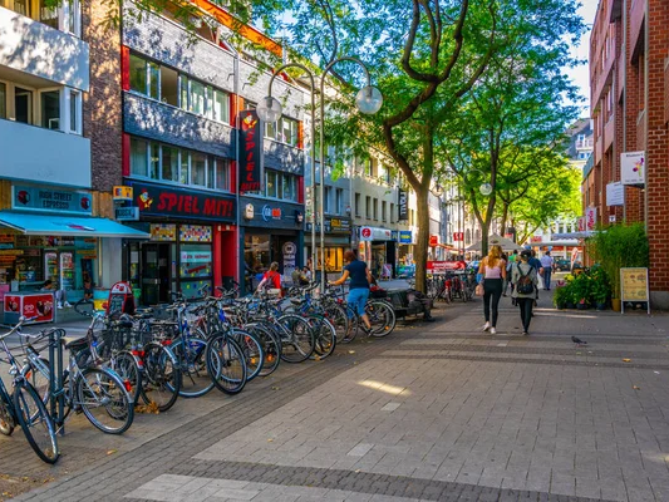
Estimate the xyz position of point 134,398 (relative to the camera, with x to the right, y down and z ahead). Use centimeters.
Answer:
(-198, 146, 663)

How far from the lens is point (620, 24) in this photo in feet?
84.6

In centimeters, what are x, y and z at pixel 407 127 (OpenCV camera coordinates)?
(244, -414, 2214)

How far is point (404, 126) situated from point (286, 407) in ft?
51.8

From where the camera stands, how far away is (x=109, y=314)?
24.4 feet

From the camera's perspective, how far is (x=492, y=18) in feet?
52.3

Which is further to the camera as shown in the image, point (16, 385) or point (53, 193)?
point (53, 193)

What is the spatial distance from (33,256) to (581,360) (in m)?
13.5

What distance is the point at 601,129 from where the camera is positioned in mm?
33251

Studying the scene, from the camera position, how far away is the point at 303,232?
107 ft

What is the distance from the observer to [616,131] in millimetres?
25976

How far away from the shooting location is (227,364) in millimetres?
7880

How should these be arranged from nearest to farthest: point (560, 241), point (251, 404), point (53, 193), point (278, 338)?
point (251, 404) → point (278, 338) → point (53, 193) → point (560, 241)

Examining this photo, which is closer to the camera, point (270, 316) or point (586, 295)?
point (270, 316)

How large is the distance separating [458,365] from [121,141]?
46.7 ft

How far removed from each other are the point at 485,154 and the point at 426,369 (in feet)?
81.4

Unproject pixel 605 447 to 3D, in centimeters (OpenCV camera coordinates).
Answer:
(223, 162, 541)

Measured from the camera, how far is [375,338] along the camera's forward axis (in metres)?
12.9

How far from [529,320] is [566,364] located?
337cm

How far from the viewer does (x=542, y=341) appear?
38.4 feet

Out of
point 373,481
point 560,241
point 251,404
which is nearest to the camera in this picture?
point 373,481

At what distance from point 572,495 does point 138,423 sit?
13.7 feet

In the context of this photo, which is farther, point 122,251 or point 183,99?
point 183,99
